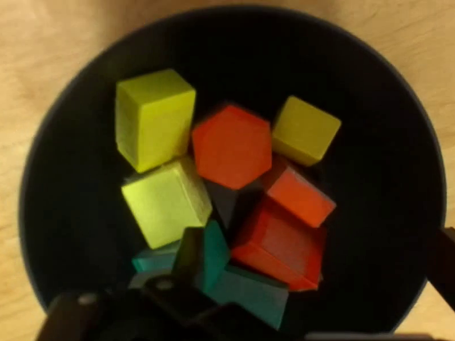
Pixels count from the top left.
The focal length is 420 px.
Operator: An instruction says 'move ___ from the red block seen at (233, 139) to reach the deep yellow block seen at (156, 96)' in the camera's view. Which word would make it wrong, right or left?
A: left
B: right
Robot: B: right
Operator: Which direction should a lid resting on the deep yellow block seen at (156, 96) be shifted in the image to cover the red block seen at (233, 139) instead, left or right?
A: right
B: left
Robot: A: right
